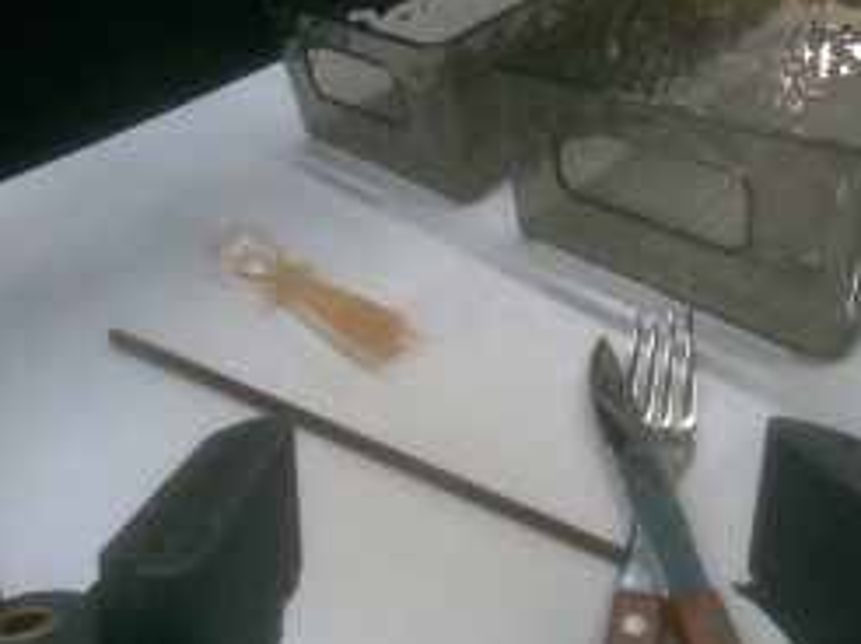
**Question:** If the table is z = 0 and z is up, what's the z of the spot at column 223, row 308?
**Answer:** 0.0 cm.

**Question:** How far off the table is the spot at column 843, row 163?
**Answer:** 7.2 cm.

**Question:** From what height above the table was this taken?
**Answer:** 18.4 cm.

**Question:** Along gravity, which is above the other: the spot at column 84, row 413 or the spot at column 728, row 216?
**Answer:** The spot at column 728, row 216.

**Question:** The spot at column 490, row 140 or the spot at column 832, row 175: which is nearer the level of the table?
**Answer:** The spot at column 490, row 140.

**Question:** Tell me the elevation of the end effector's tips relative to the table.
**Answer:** 10.0 cm.

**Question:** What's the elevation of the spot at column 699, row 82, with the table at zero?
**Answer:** 1.6 cm.

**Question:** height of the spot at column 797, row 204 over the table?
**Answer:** 5.7 cm.

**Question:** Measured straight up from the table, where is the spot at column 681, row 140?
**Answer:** 6.7 cm.

